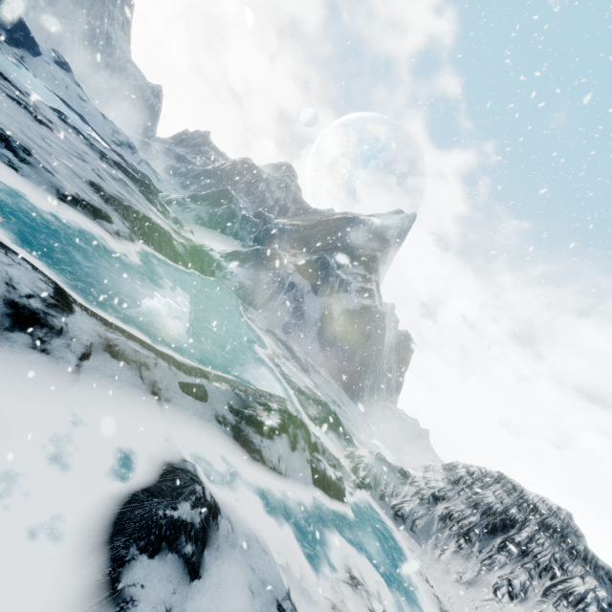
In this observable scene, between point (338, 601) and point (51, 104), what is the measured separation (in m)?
44.8

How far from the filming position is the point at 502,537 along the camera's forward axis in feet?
40.1

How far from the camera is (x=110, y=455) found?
4.40 m

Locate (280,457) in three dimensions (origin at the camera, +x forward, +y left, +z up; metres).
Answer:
(7.75, 0.64, -3.84)

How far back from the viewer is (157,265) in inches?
573

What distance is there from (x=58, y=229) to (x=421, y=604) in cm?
1471

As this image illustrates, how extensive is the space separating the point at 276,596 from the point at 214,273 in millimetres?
22335

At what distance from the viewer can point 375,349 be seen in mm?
38062

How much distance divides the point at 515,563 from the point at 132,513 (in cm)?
1463

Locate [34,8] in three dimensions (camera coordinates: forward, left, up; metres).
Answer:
(64.50, 57.14, 62.79)

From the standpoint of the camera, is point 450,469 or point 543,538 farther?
point 450,469

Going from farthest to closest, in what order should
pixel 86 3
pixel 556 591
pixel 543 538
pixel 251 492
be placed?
1. pixel 86 3
2. pixel 543 538
3. pixel 556 591
4. pixel 251 492

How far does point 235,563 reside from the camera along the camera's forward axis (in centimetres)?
434

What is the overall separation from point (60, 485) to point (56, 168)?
13.4m

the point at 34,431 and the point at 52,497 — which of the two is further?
the point at 34,431

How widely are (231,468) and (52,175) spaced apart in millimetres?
11644

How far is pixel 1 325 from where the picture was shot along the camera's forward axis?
4.20 meters

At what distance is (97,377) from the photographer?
5.05 metres

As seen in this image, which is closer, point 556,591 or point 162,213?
point 556,591

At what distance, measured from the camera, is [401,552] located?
1039 centimetres

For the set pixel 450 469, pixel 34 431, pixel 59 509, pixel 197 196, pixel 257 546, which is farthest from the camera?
pixel 197 196

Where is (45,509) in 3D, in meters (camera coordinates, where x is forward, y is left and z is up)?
(3.30, 2.81, -2.19)

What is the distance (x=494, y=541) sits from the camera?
12109 millimetres
